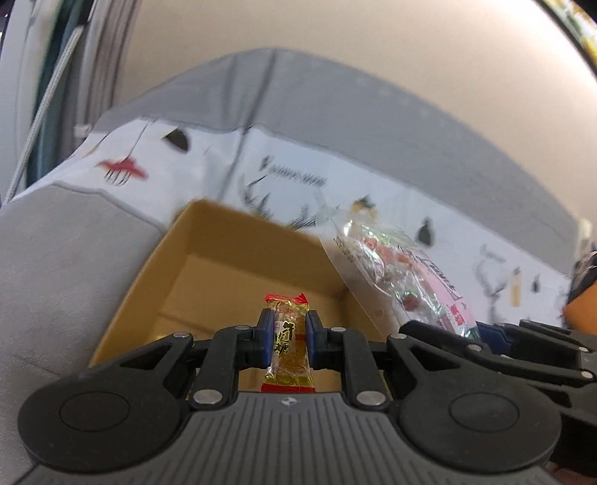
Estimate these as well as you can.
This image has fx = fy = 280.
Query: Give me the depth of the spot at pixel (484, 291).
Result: Roughly 61 cm.
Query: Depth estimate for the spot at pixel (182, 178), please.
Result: Roughly 40 cm.
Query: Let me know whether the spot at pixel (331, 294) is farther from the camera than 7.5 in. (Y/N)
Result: Y.
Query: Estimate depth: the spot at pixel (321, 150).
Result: Roughly 53 cm.
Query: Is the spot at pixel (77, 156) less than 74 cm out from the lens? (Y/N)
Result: Y.
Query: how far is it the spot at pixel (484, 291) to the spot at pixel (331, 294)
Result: Roughly 47 cm.
